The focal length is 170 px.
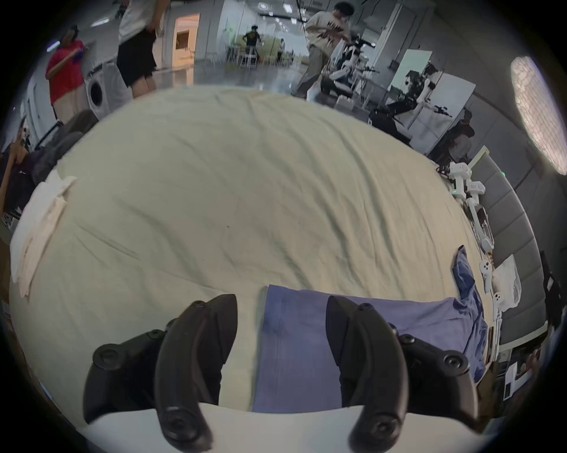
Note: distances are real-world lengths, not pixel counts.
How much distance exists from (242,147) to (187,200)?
0.501 feet

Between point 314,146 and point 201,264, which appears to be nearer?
point 201,264

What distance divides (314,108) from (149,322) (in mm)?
736

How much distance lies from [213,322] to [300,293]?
0.373ft

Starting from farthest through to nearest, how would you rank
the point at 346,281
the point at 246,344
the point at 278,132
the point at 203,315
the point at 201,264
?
the point at 278,132 → the point at 346,281 → the point at 201,264 → the point at 246,344 → the point at 203,315

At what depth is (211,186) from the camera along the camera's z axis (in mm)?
221

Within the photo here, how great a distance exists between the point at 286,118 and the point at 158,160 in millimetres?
346

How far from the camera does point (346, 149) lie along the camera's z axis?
1.249 feet

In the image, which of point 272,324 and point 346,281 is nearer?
point 272,324

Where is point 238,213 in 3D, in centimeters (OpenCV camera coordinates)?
(-5.8, -1.8, 20.9)

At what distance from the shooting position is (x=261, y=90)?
547 millimetres

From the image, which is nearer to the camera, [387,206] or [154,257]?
[154,257]

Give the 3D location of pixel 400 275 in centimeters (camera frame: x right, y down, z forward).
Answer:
(18.4, 7.6, 21.6)

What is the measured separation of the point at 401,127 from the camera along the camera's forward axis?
5.680 feet

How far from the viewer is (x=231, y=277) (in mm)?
166

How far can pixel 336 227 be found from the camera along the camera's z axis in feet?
0.765

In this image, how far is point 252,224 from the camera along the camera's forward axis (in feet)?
0.671

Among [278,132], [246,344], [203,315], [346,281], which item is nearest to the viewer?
[203,315]

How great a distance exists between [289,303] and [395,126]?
8.625ft

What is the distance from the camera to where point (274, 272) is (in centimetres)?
18.0

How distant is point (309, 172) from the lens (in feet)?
0.940

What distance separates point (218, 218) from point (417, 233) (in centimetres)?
37.5

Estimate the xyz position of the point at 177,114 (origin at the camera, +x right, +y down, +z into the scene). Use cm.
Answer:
(-28.8, -30.6, 32.6)
